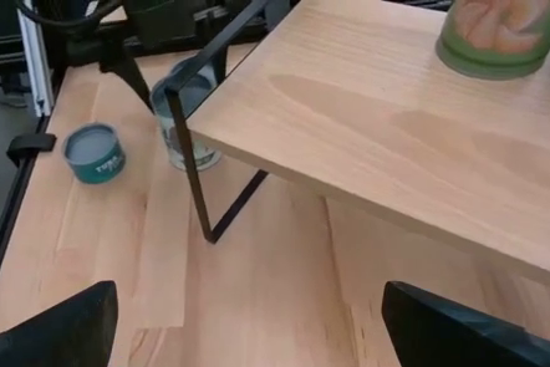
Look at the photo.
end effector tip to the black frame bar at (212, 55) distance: 7.6 in
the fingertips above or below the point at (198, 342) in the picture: above
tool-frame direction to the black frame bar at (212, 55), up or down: up
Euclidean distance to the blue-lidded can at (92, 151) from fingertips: 15.0 in
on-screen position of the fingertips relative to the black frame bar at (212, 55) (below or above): below
